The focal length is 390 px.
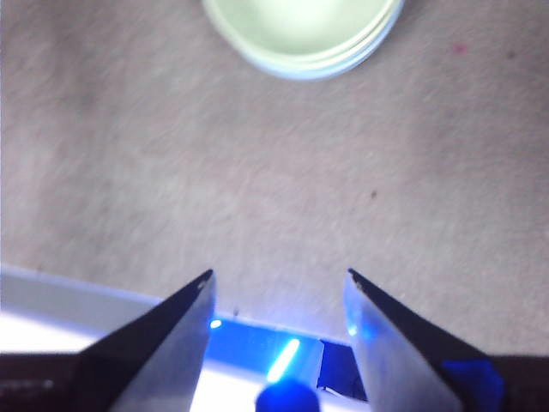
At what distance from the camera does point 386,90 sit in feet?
1.05

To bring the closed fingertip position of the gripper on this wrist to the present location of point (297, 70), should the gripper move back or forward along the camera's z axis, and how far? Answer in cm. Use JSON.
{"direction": "forward", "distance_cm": 14.3}

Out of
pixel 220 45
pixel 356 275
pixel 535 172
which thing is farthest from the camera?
pixel 220 45

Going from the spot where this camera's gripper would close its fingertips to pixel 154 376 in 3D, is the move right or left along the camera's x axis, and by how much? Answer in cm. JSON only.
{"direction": "left", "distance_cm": 2.1}

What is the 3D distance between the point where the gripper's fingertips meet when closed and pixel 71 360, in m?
0.08

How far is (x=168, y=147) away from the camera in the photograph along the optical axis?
1.216ft

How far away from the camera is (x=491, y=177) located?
0.30 meters

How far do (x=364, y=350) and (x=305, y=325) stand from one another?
0.26 meters

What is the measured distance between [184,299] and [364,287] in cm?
4.8

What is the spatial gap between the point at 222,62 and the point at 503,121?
0.24 meters

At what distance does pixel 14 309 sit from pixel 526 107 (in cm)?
52.9

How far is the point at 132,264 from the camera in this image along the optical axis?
1.246 ft

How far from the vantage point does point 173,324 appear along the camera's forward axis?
0.08m

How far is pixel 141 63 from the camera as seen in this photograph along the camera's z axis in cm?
37.9

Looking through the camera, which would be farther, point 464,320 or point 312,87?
point 312,87

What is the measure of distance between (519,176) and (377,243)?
11.8 centimetres

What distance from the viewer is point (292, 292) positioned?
341 millimetres

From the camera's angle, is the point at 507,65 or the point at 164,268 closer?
the point at 507,65

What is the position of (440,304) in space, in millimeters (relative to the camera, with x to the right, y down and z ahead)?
(127, 80, 310)

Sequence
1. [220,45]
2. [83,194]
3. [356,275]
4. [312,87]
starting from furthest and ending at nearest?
1. [83,194]
2. [220,45]
3. [312,87]
4. [356,275]

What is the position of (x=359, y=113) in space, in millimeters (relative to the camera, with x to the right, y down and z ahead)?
(66, -77, 327)

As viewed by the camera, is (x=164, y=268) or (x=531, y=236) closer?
(x=531, y=236)

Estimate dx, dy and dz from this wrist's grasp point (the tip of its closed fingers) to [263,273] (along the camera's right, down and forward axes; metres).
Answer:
(-0.016, 0.036, 0.214)

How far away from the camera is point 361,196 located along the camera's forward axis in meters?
0.33

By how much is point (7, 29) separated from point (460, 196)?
49.2 cm

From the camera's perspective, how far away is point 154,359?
64 mm

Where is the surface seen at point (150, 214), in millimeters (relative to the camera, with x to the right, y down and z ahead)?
(-127, 9, 375)
